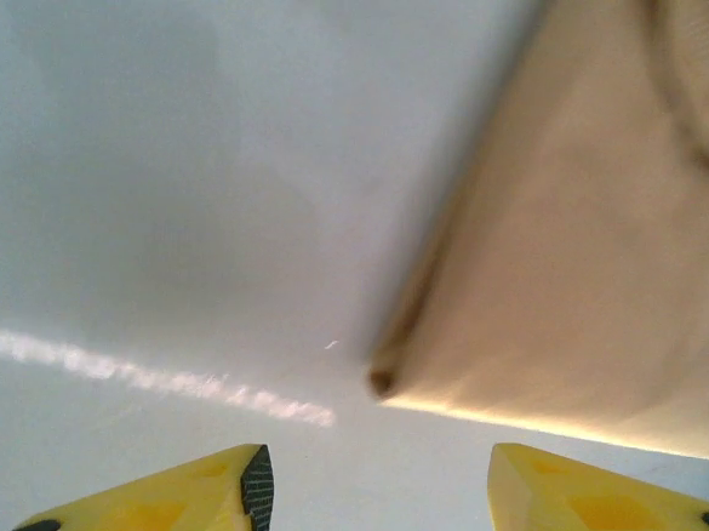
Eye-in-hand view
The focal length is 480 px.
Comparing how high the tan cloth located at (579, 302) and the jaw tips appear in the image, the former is higher.
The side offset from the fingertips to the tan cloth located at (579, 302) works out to 6.8 cm to the right.
